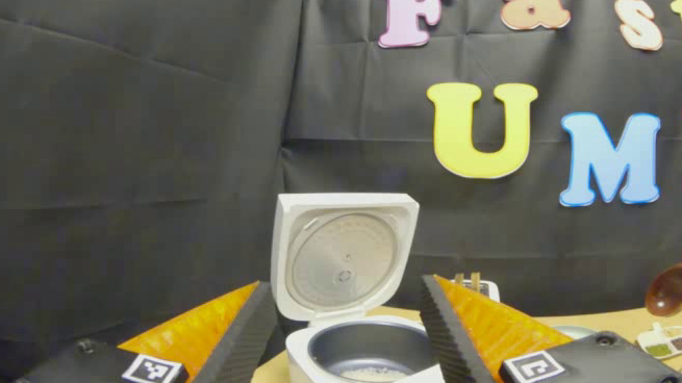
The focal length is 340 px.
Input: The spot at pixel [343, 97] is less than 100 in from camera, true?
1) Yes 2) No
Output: 1
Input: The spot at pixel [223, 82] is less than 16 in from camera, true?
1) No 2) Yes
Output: 1
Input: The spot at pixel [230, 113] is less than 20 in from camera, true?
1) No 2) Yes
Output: 1
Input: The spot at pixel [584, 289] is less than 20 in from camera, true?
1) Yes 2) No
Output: 2
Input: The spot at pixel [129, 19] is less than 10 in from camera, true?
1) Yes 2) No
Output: 2
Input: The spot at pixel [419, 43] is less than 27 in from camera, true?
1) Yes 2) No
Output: 2
